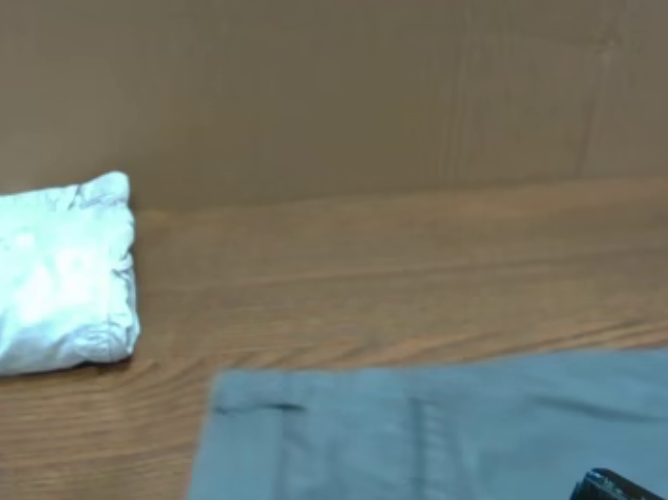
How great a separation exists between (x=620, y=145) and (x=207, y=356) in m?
0.482

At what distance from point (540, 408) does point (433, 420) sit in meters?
0.063

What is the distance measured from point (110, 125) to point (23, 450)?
12.93 inches

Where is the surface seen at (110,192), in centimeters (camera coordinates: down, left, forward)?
(-5.1, 20.1, 53.5)

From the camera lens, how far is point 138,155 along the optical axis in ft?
1.882

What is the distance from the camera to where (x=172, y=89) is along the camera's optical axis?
1.799 feet

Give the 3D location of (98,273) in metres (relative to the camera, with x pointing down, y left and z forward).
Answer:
(0.016, 0.159, 0.400)

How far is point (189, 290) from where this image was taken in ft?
1.545

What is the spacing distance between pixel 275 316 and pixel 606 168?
1.353 feet

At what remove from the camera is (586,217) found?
0.583 meters

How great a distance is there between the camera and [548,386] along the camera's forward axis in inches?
14.71

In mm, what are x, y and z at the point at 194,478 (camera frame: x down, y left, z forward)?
(119, 73, 307)

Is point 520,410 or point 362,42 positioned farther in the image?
point 362,42

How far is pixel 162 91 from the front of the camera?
1.797 feet

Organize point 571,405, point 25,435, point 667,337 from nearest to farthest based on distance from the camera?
point 25,435, point 571,405, point 667,337

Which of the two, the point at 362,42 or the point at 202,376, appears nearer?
the point at 202,376

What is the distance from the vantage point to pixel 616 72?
61.0 cm

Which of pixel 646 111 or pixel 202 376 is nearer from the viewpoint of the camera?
pixel 202 376

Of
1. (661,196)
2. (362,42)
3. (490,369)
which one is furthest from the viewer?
(661,196)

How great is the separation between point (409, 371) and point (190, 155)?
0.317 metres

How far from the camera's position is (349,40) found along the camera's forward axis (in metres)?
0.553

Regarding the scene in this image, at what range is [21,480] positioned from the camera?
303mm

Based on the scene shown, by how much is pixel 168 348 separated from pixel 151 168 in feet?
0.783
